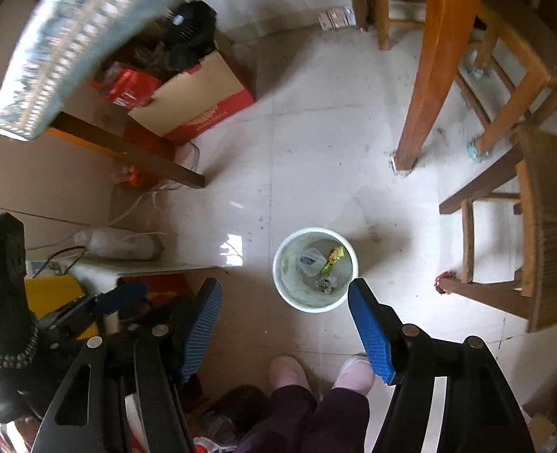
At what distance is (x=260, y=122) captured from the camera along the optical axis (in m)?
0.770

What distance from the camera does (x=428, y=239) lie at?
1.837 ft

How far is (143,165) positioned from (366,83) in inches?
29.38

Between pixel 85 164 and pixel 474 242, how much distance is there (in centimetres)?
130.6

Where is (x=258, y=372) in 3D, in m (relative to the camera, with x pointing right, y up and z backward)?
(-0.069, -0.476, -0.671)

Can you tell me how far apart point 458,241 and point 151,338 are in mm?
717

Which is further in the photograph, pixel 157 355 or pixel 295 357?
pixel 295 357

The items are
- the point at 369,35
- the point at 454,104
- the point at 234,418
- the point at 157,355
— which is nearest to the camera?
the point at 157,355

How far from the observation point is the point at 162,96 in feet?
1.941

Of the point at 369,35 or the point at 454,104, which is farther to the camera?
the point at 369,35

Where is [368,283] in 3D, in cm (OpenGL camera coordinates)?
(24.6, -15.6, -60.3)

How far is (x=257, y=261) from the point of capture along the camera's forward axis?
2.344 feet

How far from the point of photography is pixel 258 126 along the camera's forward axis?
0.771 metres

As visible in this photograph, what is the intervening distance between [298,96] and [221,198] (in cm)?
44.3

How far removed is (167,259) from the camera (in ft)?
2.715

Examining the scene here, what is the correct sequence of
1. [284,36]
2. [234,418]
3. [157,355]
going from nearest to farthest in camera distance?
[157,355], [234,418], [284,36]

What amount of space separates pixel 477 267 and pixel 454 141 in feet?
1.272

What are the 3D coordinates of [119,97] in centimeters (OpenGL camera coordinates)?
(-47.9, 38.3, -51.1)

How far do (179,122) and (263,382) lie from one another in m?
0.941

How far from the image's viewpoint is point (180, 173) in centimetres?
69.3

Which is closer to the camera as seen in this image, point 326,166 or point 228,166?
point 326,166

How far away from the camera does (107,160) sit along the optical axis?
0.844m

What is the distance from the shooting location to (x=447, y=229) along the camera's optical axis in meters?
0.544
